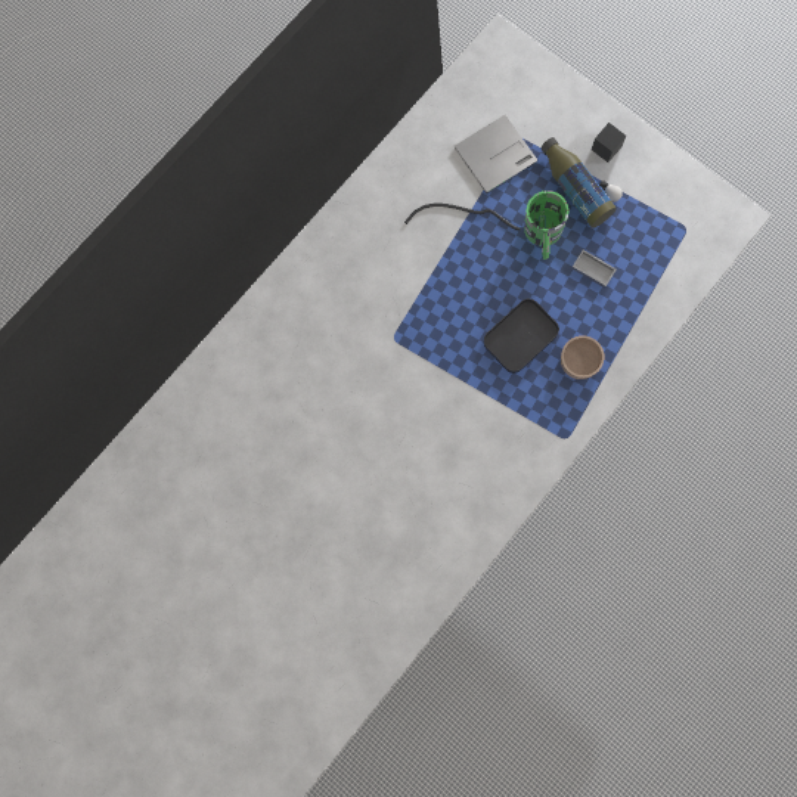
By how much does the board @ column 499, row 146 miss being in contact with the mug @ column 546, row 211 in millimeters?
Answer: about 74 mm
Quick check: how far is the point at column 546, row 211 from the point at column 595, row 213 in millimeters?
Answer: about 93 mm
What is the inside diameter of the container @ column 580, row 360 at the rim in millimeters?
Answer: about 65 mm
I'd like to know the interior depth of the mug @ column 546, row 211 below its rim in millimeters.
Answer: about 69 mm
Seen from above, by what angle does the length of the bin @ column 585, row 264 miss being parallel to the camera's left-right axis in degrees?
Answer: about 33 degrees
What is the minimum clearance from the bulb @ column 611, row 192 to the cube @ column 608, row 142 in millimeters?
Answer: about 42 mm
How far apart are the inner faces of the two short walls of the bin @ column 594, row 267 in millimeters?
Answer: about 62 mm
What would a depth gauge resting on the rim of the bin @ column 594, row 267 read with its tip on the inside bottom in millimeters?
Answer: about 10 mm
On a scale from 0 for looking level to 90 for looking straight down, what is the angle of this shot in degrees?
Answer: about 79 degrees
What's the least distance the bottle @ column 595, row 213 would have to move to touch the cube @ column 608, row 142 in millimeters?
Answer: about 43 mm
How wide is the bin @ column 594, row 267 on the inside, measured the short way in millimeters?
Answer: about 31 mm
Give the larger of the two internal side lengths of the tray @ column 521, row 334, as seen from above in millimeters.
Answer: about 115 mm
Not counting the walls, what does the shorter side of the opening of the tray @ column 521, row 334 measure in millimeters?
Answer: about 83 mm
